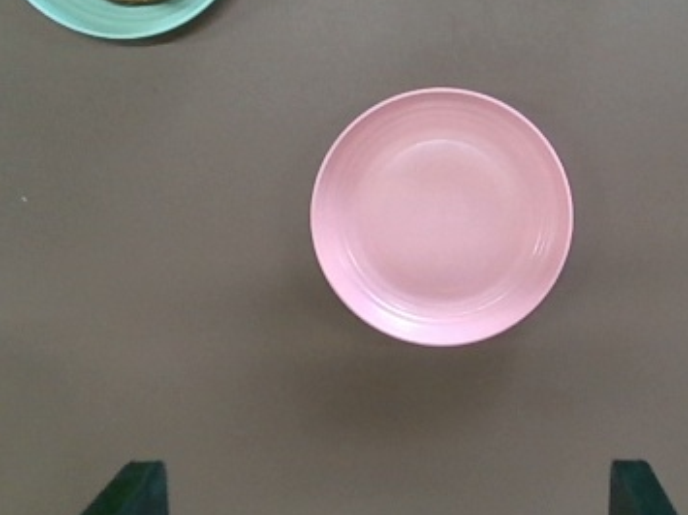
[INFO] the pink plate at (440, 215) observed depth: 583mm
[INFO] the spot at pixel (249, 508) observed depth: 657mm
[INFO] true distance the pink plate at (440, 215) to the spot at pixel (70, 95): 304mm
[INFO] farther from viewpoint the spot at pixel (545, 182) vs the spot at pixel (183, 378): the spot at pixel (183, 378)
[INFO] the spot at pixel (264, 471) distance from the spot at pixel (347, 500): 73mm
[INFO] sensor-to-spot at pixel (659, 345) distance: 582mm
